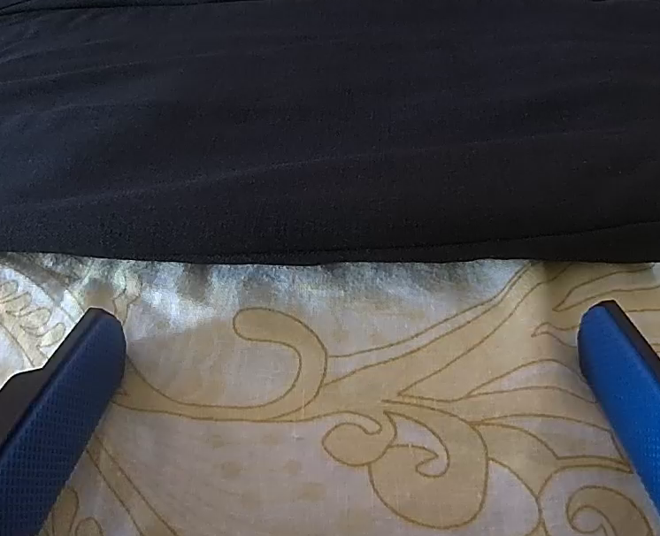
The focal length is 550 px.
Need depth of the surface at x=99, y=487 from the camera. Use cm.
10 cm.
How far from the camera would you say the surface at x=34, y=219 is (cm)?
14 cm.
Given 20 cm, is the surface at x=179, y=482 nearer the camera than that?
Yep.
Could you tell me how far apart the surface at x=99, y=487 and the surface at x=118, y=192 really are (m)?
0.08 m.
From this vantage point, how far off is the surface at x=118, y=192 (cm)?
15 cm.
